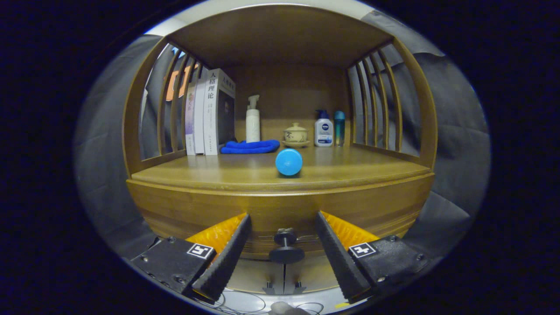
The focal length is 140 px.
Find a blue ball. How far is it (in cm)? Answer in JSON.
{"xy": [288, 158], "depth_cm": 16.2}
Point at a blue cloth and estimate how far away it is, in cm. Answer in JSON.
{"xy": [263, 147], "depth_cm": 33.7}
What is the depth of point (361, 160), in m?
0.236
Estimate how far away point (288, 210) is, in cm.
13.7
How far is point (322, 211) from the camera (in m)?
0.137
